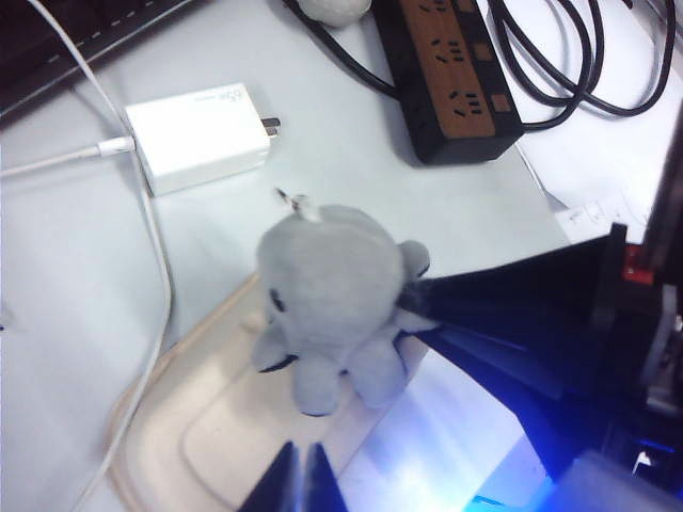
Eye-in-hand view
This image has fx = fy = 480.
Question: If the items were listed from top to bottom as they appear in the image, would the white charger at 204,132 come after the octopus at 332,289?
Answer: no

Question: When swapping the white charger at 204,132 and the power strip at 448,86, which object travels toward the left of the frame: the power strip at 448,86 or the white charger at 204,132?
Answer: the power strip

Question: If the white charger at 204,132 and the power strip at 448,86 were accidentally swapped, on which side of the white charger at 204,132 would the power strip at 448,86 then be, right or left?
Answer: left

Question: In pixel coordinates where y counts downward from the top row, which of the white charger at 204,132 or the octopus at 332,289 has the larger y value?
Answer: the octopus

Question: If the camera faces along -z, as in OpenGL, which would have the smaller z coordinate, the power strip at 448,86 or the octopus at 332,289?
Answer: the power strip

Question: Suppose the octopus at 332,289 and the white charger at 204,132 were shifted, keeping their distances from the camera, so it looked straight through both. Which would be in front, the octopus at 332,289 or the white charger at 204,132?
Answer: the octopus

